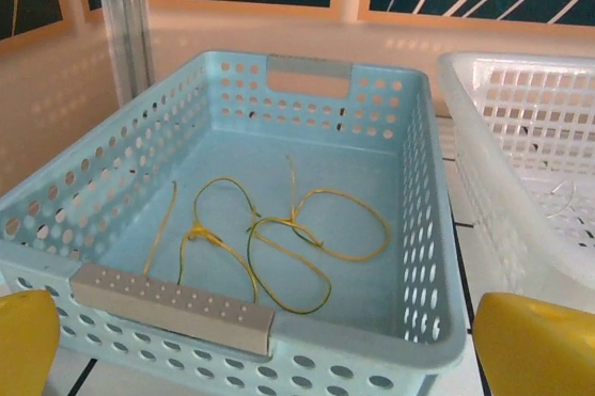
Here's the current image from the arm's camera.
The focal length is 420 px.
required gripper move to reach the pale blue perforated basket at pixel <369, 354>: right: 3.5 cm / down: 4.6 cm / forward: 2.6 cm
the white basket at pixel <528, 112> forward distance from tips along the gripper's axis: 26.0 cm
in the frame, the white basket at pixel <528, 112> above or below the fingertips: above
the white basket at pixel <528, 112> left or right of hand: right
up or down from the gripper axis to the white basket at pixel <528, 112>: down
